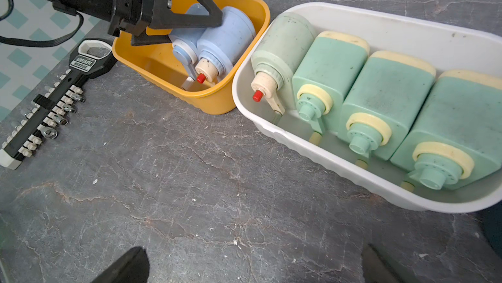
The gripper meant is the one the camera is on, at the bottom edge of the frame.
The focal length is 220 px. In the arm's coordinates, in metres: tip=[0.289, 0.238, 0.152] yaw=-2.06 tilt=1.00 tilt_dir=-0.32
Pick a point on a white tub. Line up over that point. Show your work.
White tub: pixel (454, 47)
Where the gripper would land: (289, 268)
Gap right in the picture ≈ 0.181 m
Gap up in the picture ≈ 0.176 m
Picture right, in the arm's axes = (cos(yaw), sin(yaw)) = (cos(-2.06), sin(-2.06)) = (-0.470, -0.883)
Picture up, in the arm's axes = (-sin(yaw), cos(yaw)) = (0.883, -0.470)
Move = gap right × picture right + gap up × picture up = 0.181 × (-0.470, -0.883) + 0.176 × (0.883, -0.470) = (0.070, -0.243) m
New position = tip + move = (0.289, 0.238) + (0.070, -0.243) = (0.359, -0.005) m
Length of the move = √(0.070² + (-0.243)²) = 0.253 m
Lined up already (within 0.02 m)? 0.253 ≥ 0.02, so no
